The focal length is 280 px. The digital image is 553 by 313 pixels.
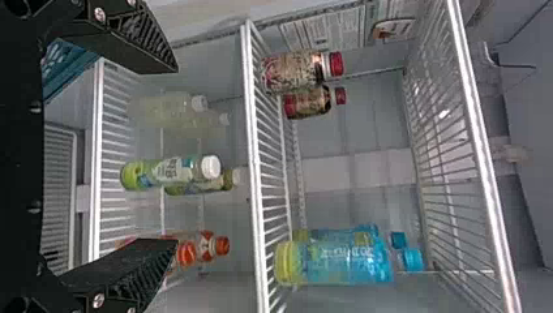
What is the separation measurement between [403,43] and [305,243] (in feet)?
1.418

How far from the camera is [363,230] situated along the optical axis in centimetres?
51.7

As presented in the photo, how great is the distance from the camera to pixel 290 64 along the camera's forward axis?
433 millimetres

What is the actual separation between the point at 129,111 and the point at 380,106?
0.562m

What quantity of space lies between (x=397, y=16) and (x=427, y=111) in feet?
0.596

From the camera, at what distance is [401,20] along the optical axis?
18.83 inches

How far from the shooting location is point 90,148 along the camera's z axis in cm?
92.7

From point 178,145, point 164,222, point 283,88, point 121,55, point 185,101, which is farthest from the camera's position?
point 178,145

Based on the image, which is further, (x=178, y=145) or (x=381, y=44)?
(x=178, y=145)

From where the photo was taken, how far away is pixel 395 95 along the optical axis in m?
0.694

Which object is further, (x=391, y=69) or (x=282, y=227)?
(x=391, y=69)

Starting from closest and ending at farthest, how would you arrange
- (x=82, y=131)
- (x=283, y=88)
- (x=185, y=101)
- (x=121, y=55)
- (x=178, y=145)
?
(x=121, y=55) < (x=283, y=88) < (x=185, y=101) < (x=178, y=145) < (x=82, y=131)

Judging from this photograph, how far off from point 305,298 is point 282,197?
184 mm

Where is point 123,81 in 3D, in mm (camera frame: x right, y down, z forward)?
(-310, -145, 554)

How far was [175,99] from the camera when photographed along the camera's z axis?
531 mm

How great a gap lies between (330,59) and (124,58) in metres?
0.345

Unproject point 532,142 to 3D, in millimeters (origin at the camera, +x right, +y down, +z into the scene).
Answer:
(485, -24, 541)

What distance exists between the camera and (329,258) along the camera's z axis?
1.300ft

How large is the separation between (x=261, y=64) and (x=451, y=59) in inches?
10.71

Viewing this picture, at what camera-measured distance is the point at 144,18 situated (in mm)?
130

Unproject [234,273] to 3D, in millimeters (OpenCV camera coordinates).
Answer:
(-121, 306, 732)

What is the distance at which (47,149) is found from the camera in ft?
2.797

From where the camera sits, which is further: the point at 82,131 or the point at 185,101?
the point at 82,131
